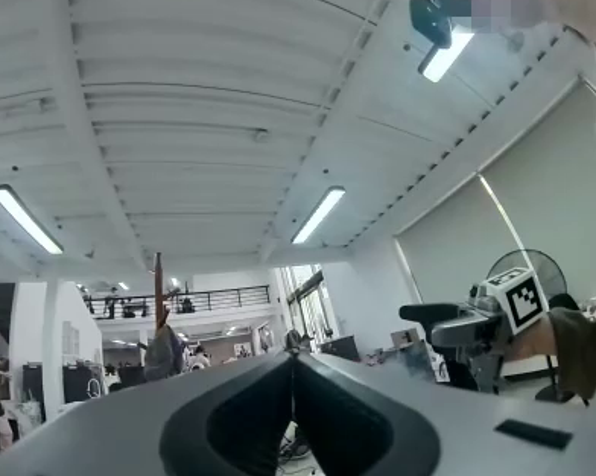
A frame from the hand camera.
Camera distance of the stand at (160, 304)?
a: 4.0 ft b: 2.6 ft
b: 2.6 ft

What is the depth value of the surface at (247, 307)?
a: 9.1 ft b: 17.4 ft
b: 17.4 ft

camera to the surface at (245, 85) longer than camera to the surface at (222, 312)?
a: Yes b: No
b: No

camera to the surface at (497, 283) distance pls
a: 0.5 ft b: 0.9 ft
b: 0.9 ft

